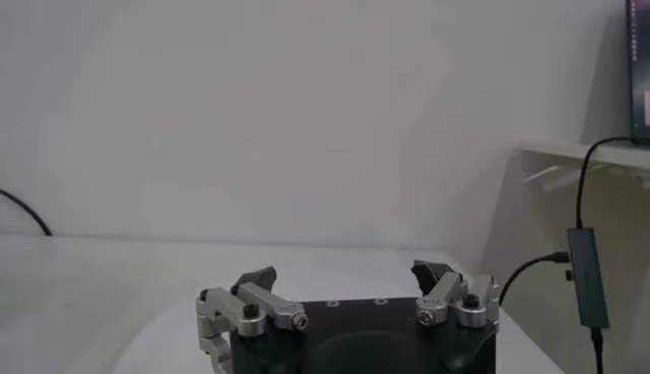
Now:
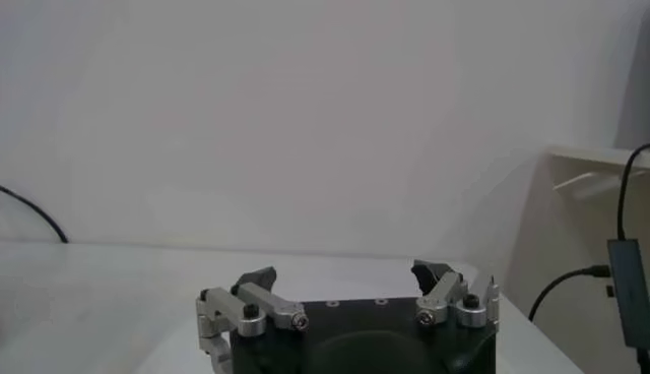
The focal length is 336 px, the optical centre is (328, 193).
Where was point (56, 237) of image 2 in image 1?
[39, 230]
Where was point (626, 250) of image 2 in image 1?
[583, 238]
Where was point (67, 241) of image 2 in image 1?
[51, 234]
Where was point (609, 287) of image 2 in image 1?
[568, 271]
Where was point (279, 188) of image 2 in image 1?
[264, 181]
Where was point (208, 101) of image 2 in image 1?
[193, 95]
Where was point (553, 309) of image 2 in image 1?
[521, 293]
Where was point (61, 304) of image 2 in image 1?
[50, 295]
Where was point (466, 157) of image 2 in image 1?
[443, 151]
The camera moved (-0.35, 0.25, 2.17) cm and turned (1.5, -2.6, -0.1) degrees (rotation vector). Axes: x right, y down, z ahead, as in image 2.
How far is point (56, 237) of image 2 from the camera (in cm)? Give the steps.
In image 1: (39, 230)
Lens distortion: small
With the camera's turn undone = (39, 230) rotated by (-1.5, 2.6, 0.1) degrees = (64, 237)
Shift in x = 64 - 56 = 8 px, too small to triangulate
Depth ≈ 60.3 cm
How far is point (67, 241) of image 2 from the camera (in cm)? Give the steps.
In image 1: (51, 234)
Lens distortion: small
With the camera's turn undone = (51, 234) rotated by (-1.5, 2.6, 0.1) degrees = (75, 241)
Shift in x = 75 - 67 = 8 px, too small to triangulate
Depth ≈ 60.4 cm
